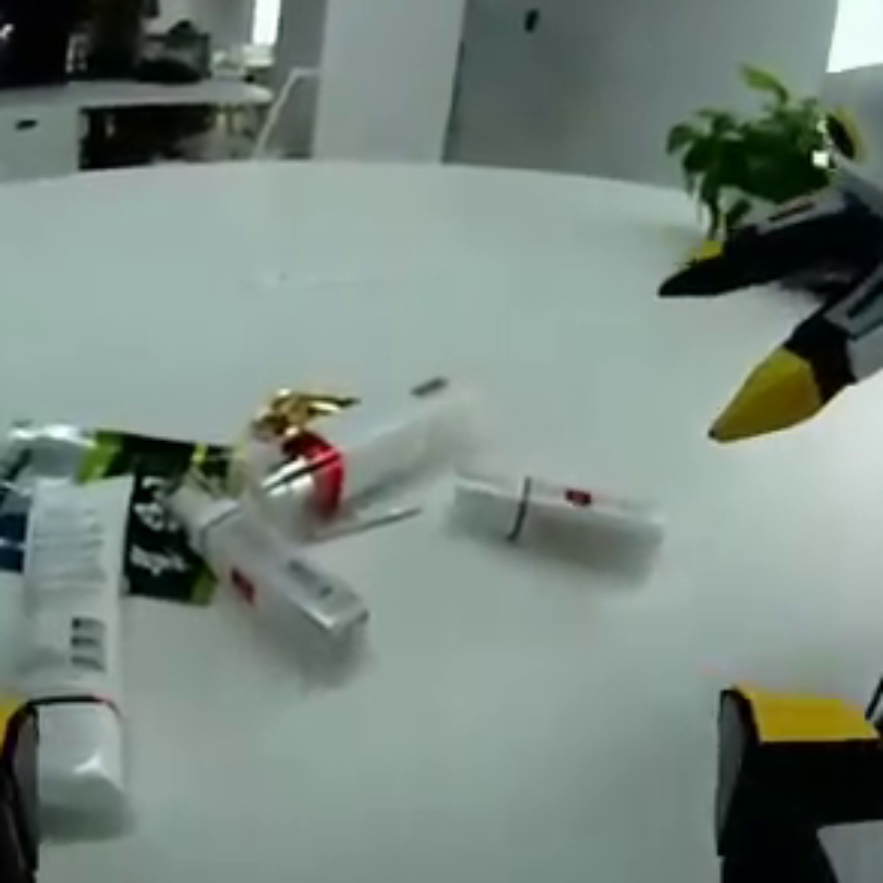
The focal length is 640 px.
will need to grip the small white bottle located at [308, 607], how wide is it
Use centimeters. 3.3 centimeters
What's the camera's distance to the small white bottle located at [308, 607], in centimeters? 25.5 centimeters
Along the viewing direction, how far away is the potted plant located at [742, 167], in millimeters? 875 millimeters
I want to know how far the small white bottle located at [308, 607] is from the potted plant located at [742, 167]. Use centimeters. 101.5 centimeters
